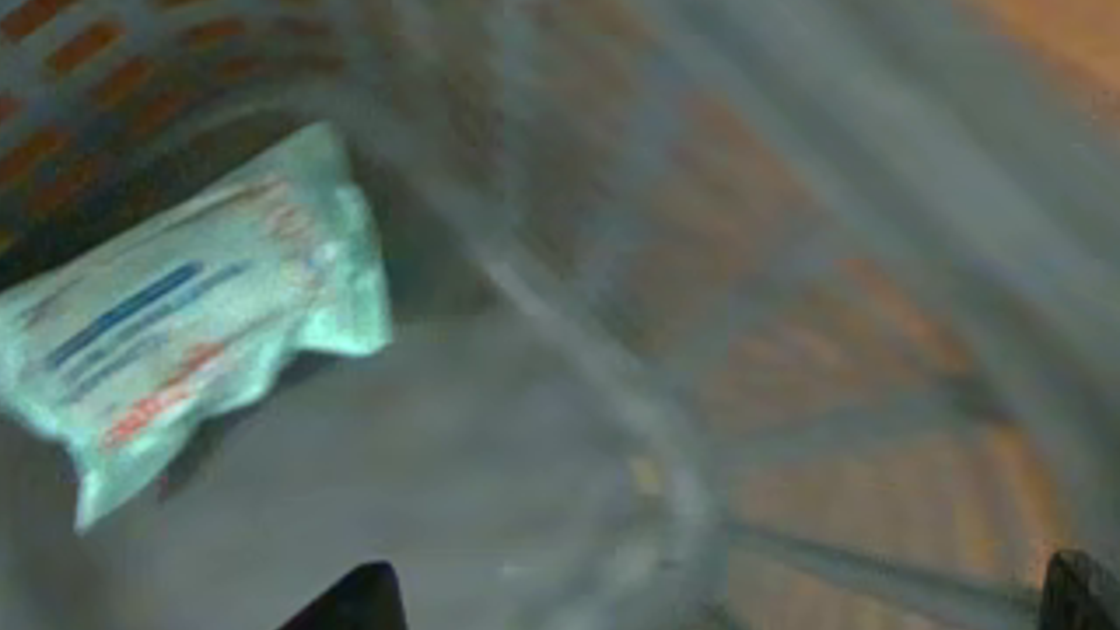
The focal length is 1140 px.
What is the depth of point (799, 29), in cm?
13.6
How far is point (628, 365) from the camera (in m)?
0.365
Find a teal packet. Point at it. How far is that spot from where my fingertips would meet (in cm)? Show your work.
Where the fingertips would meet: pixel (720, 622), depth ≈ 9.5 cm
Teal packet: pixel (141, 341), depth ≈ 32.7 cm
Forward = object depth - fingertip depth = 32.7 - 9.5 = 23.2 cm
Right of the fingertips ≈ -17.0 cm
Down from the fingertips ≈ 0.1 cm
Total distance = √(forward² + right² + down²) = √(23.2² + (-17.0)² + 0.1²) = 28.8 cm
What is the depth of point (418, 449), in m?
0.360
